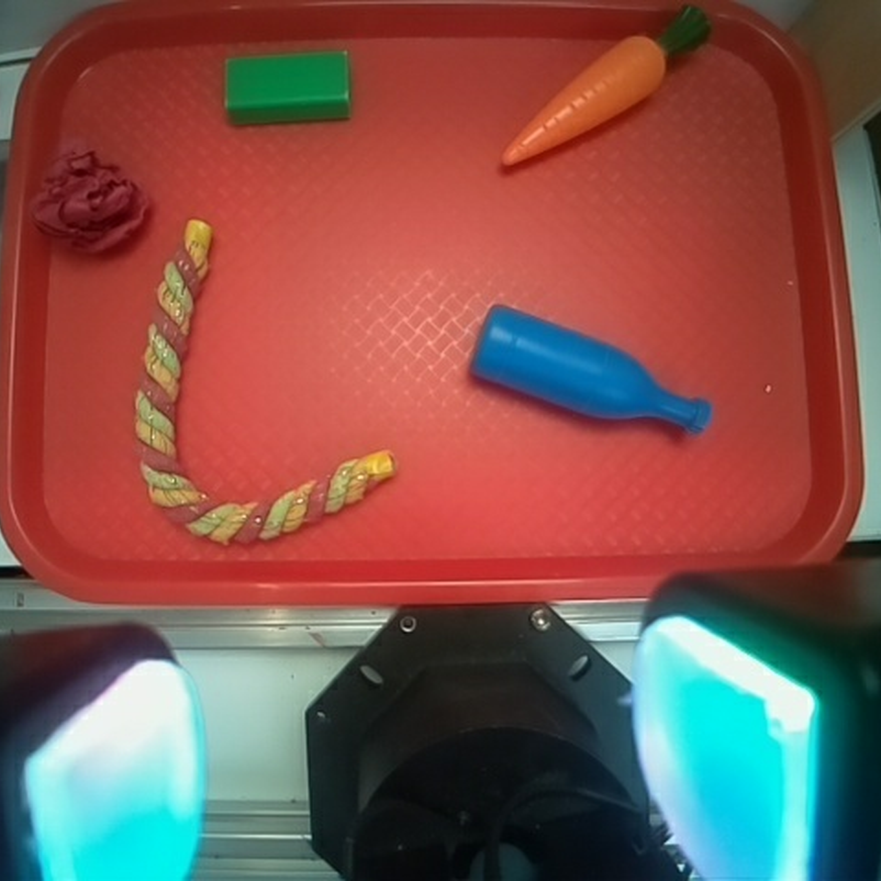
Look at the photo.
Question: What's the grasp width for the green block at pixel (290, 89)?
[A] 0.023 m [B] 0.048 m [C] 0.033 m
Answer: C

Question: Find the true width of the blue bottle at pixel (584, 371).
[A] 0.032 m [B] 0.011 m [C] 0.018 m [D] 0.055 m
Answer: A

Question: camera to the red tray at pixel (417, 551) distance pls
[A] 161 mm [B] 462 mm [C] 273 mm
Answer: C

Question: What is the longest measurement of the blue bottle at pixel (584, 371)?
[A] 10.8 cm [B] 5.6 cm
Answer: A

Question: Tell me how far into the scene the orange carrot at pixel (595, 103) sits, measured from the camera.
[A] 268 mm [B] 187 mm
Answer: A

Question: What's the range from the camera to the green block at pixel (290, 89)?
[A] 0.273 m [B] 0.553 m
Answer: A

